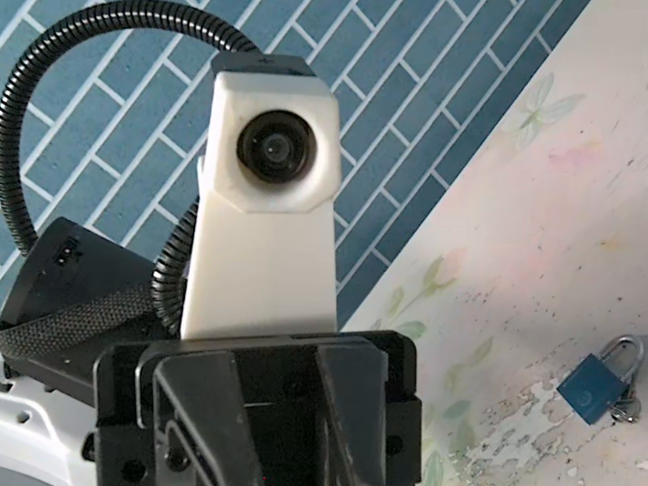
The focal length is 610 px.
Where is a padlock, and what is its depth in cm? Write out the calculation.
Pixel: (598, 395)
Edges: (592, 423), (613, 340)
Size in pixels = sqrt((613 - 592)**2 + (423 - 340)**2) = 86 px
Physical size ~ 5.9 cm
Distance = focal length * physical size / size in pixels = 610 * 5.9 / 86 = 41.8 cm
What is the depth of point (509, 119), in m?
0.732
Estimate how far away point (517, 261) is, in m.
0.570
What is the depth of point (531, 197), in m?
0.611
